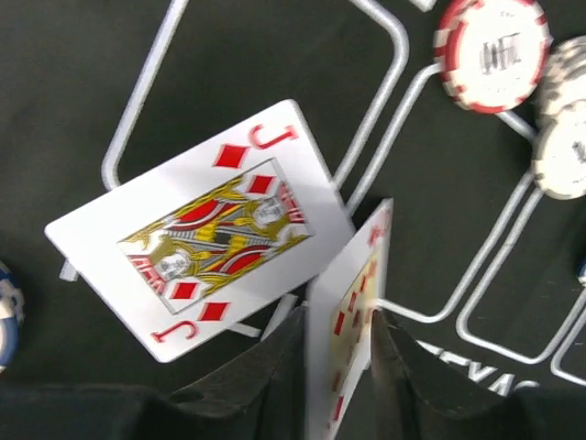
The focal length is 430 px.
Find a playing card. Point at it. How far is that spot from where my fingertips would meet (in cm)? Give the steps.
Where the fingertips would meet: at (340, 317), depth ≈ 14.9 cm
Playing card: at (191, 246), depth ≈ 14.9 cm
Forward = object depth − fingertip depth = 14.9 − 14.9 = 0.0 cm
Right of the fingertips ≈ -5.1 cm
Down from the fingertips ≈ -2.4 cm
Total distance = √(forward² + right² + down²) = √(0.0² + (-5.1)² + (-2.4)²) = 5.6 cm
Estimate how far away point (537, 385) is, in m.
0.245
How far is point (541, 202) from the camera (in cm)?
19.6
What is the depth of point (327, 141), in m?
0.152
